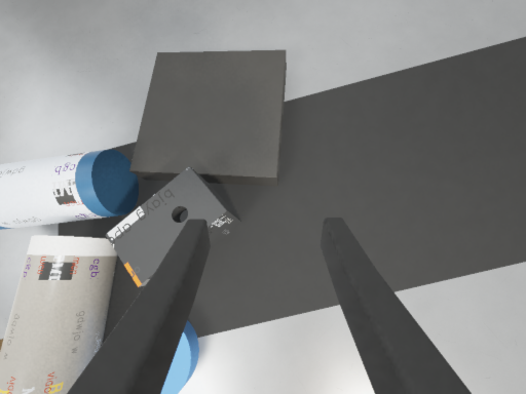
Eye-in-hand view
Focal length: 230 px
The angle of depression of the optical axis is 74°.
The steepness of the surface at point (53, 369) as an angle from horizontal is 47°.
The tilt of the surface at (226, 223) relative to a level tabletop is 90°.
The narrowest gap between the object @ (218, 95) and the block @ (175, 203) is 0.4 centimetres.
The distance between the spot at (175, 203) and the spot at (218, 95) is 12.9 centimetres.
